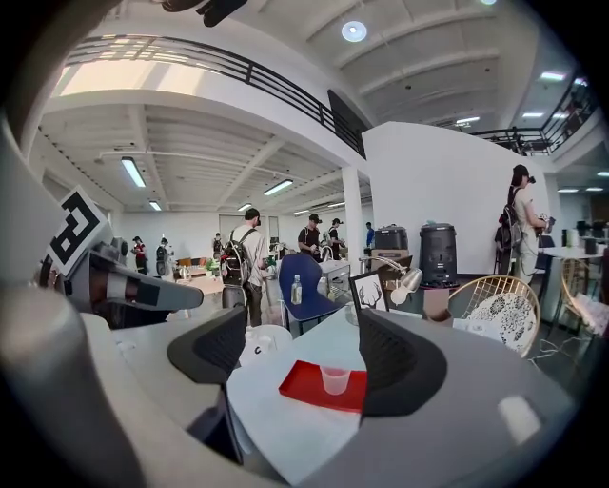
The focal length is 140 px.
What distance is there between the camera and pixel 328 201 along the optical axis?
511.9cm

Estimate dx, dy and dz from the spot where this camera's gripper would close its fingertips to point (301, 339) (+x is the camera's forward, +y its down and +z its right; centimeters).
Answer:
(31.0, 27.6, 0.3)

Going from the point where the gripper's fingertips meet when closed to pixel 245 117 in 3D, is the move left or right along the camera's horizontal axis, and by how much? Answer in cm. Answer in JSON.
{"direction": "left", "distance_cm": 61.7}

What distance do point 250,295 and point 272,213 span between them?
4459mm

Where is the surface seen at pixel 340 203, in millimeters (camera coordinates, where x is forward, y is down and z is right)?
(4988, -1295, 1358)

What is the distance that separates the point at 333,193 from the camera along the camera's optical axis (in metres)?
4.92

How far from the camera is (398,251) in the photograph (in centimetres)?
202.6

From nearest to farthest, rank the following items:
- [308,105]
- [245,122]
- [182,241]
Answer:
[245,122], [308,105], [182,241]

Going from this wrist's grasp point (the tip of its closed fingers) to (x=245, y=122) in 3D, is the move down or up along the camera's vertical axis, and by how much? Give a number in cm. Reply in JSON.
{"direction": "up", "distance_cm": 137.9}

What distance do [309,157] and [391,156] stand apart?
1.81 m

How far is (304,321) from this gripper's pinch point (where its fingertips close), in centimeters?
93.2

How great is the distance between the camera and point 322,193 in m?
4.79

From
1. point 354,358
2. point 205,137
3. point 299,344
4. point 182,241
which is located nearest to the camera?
point 354,358

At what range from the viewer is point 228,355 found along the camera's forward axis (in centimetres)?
6.2

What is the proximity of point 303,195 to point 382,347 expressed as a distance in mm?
5108

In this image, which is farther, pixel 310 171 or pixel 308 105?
pixel 310 171

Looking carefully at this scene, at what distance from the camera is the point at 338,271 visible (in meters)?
2.12

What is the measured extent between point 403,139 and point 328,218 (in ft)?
11.56

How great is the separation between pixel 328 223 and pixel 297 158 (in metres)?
3.08

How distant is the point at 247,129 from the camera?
1.70 metres

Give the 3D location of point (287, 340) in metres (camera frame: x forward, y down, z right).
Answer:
(0.943, 0.757, -0.109)

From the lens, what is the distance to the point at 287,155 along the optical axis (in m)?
2.53

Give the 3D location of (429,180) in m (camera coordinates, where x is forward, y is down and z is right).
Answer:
(2.082, -1.115, 2.409)

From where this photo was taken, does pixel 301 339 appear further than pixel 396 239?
No

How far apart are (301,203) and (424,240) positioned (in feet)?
13.86

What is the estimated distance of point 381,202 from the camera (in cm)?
286.4
